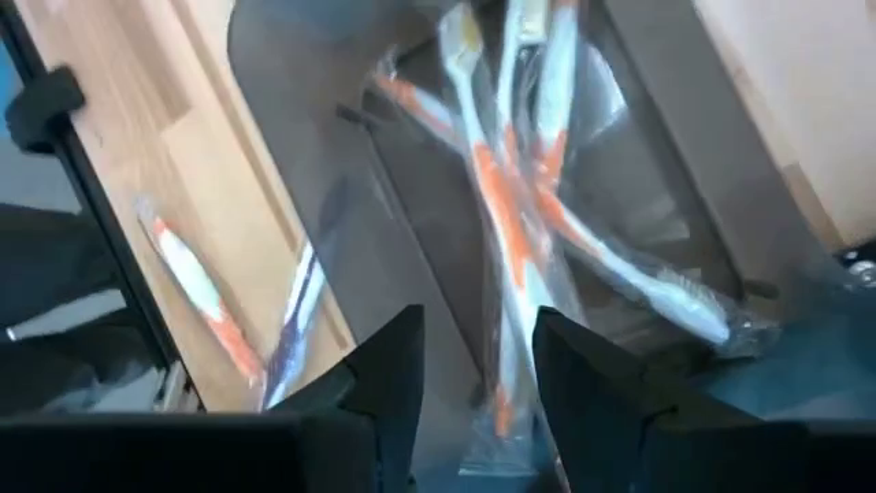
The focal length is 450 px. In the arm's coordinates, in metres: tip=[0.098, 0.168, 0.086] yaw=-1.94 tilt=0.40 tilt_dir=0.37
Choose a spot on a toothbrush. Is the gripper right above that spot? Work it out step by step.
Toothbrush: pixel (184, 264)
Going straight down, the gripper lands at: (508, 293)
Error right in the image ≈ -0.191 m
Error up in the image ≈ -0.001 m
Image right, in the arm's axes = (cos(yaw), sin(yaw)) = (cos(-1.94), sin(-1.94)) = (-0.361, -0.933)
Image up, in the arm's axes = (-sin(yaw), cos(yaw)) = (0.933, -0.361)
Move = error right × image right + error up × image up = -0.191 × (-0.361, -0.933) + (-0.001) × (0.933, -0.361) = (0.068, 0.179) m
Goal = tip + move = (0.098, 0.168) + (0.068, 0.179) = (0.166, 0.347) m
Length of the move = √(0.068² + 0.179²) = 0.191 m
Lined up (within 0.02 m)? 0.191 ≥ 0.02, so no
